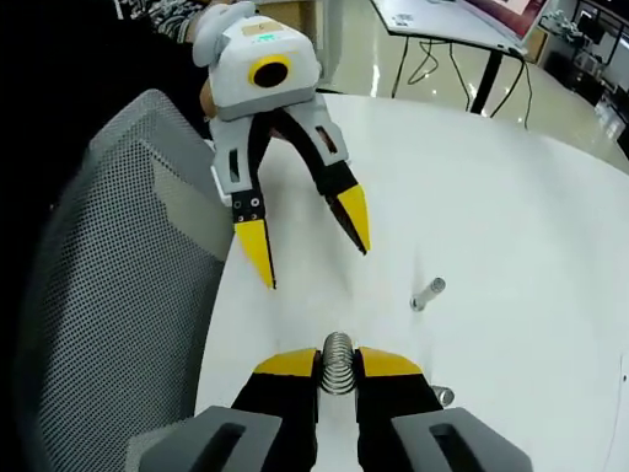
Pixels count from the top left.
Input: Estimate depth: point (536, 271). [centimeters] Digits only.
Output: 22.9
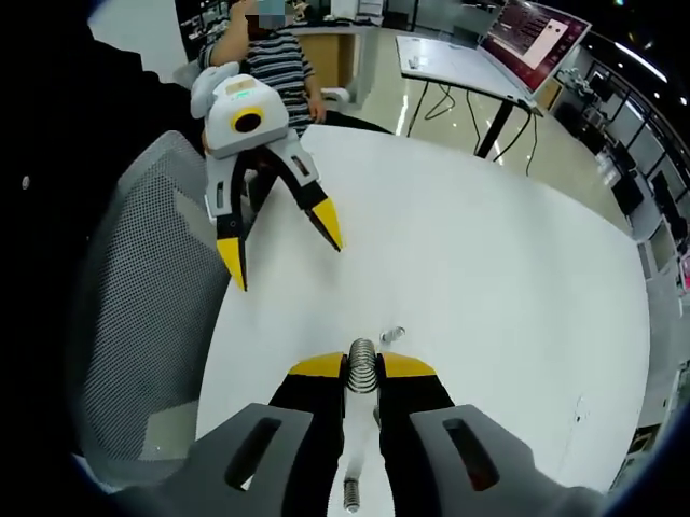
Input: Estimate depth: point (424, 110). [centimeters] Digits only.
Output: 171.6
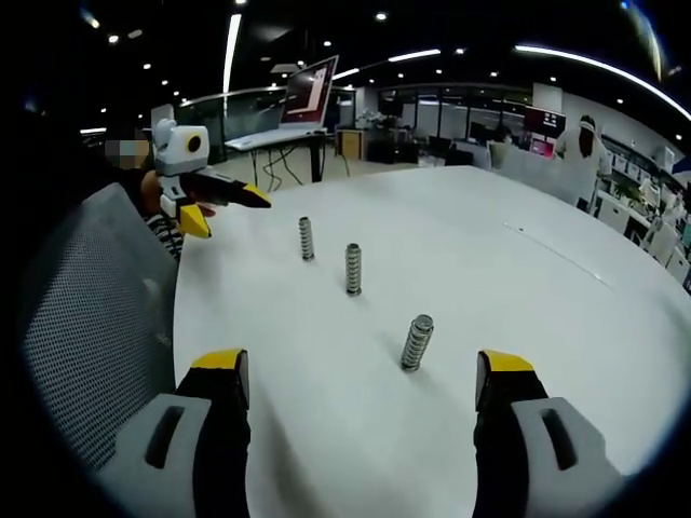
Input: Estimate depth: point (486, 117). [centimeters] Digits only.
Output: 339.7
